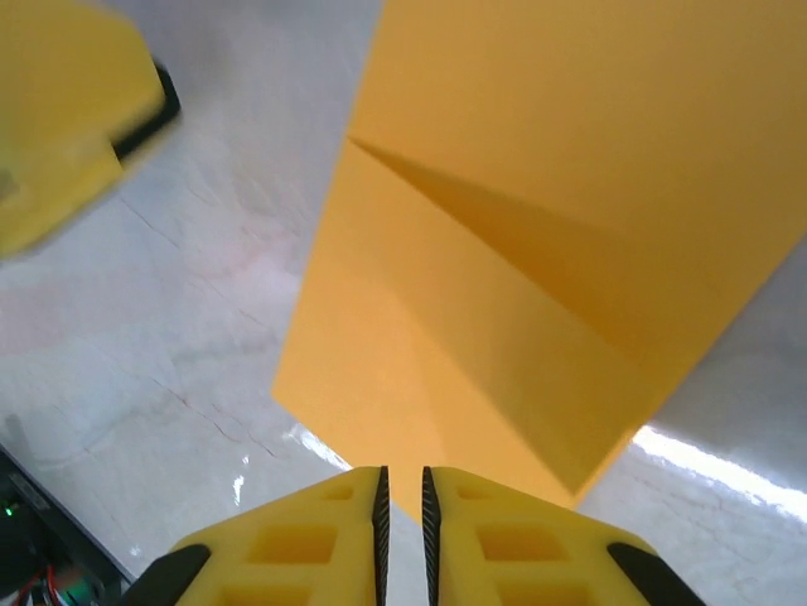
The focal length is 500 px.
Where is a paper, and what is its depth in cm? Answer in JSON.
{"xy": [566, 190], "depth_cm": 10.1}
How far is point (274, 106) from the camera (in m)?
0.138
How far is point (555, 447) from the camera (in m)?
0.118
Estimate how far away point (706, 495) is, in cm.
10.2
